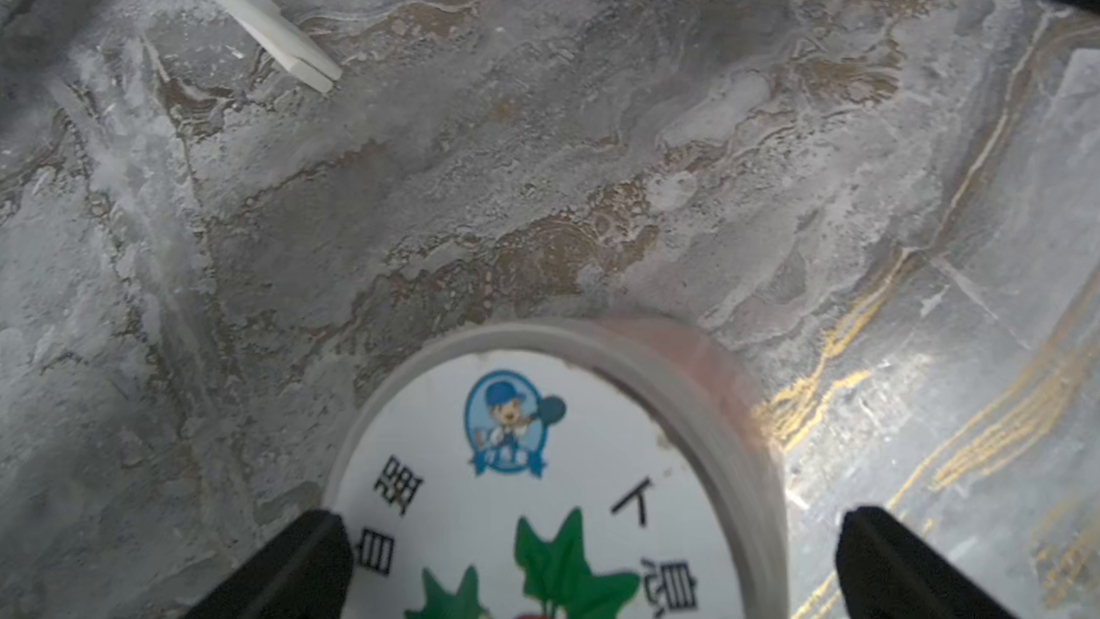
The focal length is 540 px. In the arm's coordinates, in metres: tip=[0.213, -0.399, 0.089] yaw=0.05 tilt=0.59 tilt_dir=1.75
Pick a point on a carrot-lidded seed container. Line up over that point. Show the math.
Carrot-lidded seed container: pixel (555, 490)
Where the gripper would land: (595, 542)
Gap right in the picture ≈ -0.005 m
Gap up in the picture ≈ 0.013 m
Picture right, in the arm's axes = (cos(yaw), sin(yaw)) = (cos(0.05), sin(0.05)) = (0.999, 0.050)
Picture up, in the arm's axes = (-sin(yaw), cos(yaw)) = (-0.050, 0.999)
Move = gap right · picture right + gap up · picture up = -0.005 · (0.999, 0.050) + 0.013 · (-0.050, 0.999) = (-0.006, 0.013) m
Goal = tip + move = (0.213, -0.399) + (-0.006, 0.013) = (0.207, -0.386) m
Length of the move = √((-0.006)² + 0.013²) = 0.014 m
Already lined up (within 0.02 m)? 0.014 < 0.02, so yes
